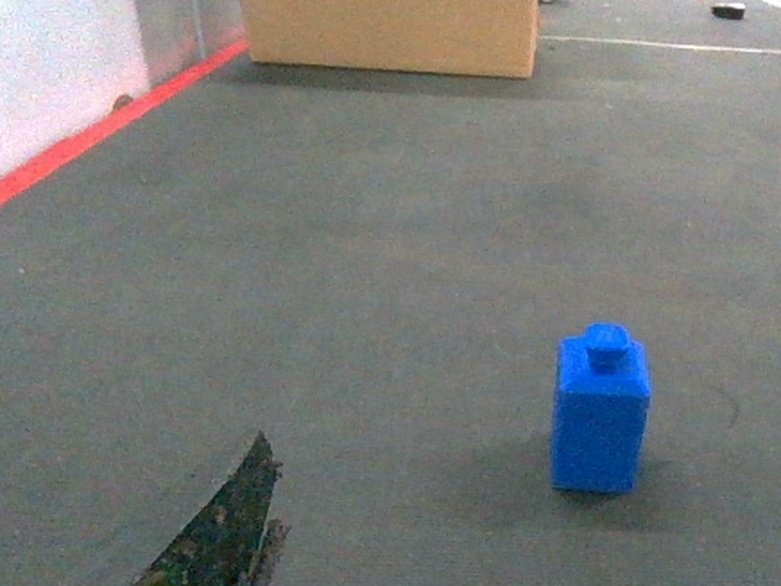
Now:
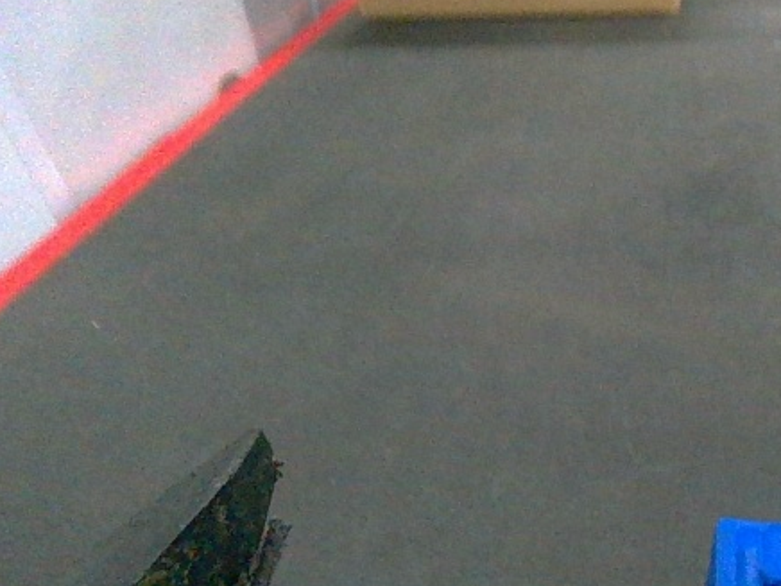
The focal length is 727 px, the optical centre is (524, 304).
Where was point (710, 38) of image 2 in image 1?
[555, 98]
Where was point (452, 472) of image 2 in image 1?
[361, 360]
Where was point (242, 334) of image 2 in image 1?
[167, 278]
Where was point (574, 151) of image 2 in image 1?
[446, 166]
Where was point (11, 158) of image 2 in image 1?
out of view
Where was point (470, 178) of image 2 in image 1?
[359, 180]
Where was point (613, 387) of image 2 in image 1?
[484, 311]
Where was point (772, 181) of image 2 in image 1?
[603, 192]
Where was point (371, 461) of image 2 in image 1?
[294, 355]
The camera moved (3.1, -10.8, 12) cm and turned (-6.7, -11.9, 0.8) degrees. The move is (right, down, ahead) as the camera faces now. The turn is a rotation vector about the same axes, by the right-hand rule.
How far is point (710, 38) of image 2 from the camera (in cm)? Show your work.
Match in image 1: (555, 98)
Lens distortion: small
Without the rotation = (555, 98) rotated by (6.7, 11.9, -0.8) degrees = (711, -8)
Parallax in y = -8 − 38 = -46 px
Pixels from centre = -8 − 304 = -312 px
Depth = (focal length × move down − pixels from centre × move ahead) ÷ parallax = (727 × (-10.8) − (-312) × 12) ÷ (-46) = (-7851.6 − (-3744)) ÷ (-46) = -4107.6 ÷ (-46) = 89.3 cm
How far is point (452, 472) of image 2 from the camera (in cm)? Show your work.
Match in image 1: (361, 360)
Lens distortion: small
Without the rotation = (361, 360) rotated by (6.7, 11.9, -0.8) degrees = (515, 275)
Parallax in y = 275 − 472 = -197 px
Pixels from centre = 275 − 304 = -29 px
Depth = (focal length × move down − pixels from centre × move ahead) ÷ parallax = (727 × (-10.8) − (-29) × 12) ÷ (-197) = (-7851.6 − (-348)) ÷ (-197) = -7503.6 ÷ (-197) = 38.1 cm
